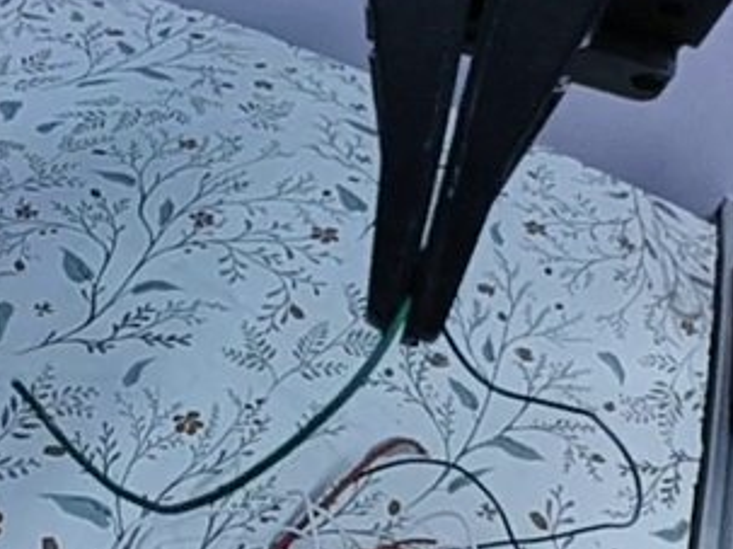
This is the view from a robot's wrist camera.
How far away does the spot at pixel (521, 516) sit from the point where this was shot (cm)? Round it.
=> approximately 37 centimetres
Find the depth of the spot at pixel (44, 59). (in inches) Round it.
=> approximately 24 inches
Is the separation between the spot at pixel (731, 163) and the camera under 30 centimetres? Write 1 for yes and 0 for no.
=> 0
